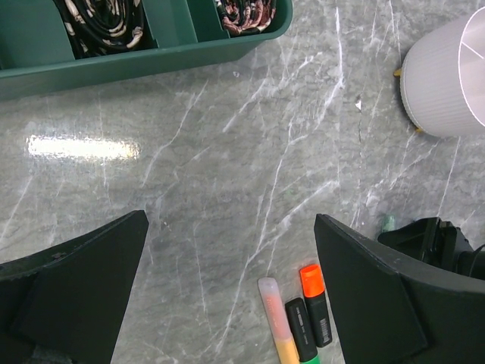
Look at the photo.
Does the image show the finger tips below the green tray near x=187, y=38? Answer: yes
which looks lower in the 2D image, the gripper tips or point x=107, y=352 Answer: point x=107, y=352
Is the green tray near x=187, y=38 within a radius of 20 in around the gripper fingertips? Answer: yes
